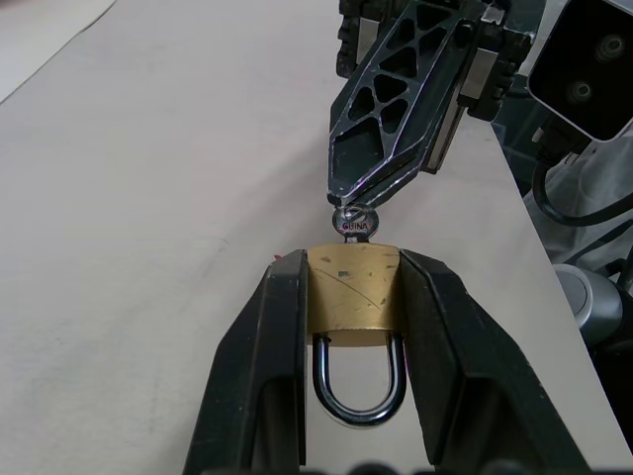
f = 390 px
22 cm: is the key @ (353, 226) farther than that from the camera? no
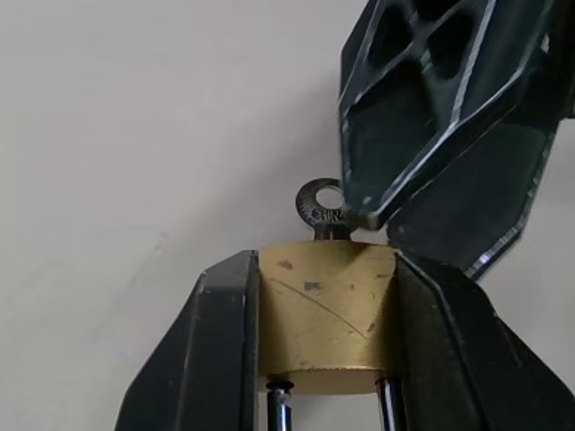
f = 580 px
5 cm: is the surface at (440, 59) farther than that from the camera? yes
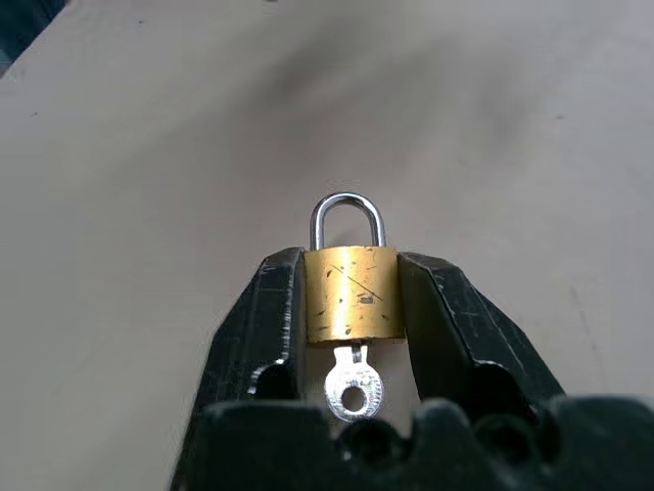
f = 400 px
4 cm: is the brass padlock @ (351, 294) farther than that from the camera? yes
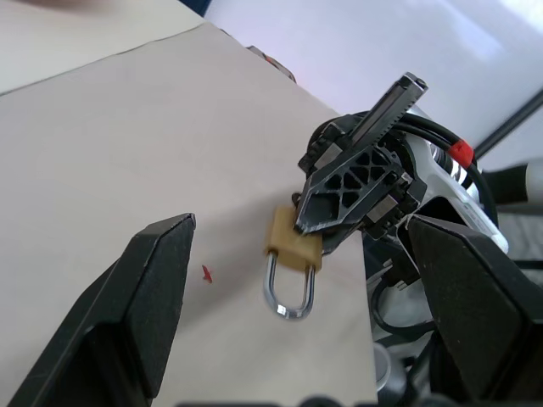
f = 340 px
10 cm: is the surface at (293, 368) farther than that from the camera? yes
